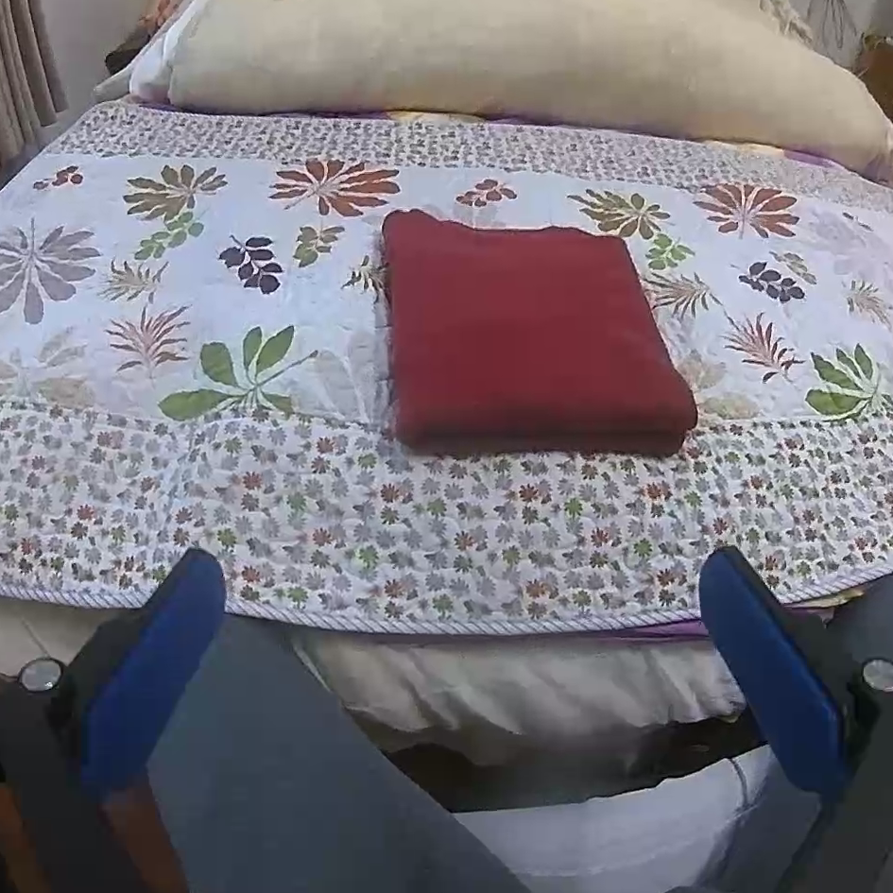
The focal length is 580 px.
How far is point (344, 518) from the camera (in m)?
0.39
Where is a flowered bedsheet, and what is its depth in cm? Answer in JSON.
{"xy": [141, 361], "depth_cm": 43.3}
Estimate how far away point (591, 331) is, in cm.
46.6
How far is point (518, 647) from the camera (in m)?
0.38
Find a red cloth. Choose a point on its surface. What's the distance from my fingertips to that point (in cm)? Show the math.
Where the fingertips would meet: at (463, 550), depth ~ 13.1 cm
Red cloth: at (524, 340), depth ~ 45.1 cm
Forward = object depth - fingertip depth = 45.1 - 13.1 = 32.0 cm
Right of the fingertips ~ 4.8 cm
Down from the fingertips ~ -8.0 cm
Distance = sqrt(forward**2 + right**2 + down**2) = sqrt(32.0**2 + 4.8**2 + (-8.0)**2) = 33.3 cm
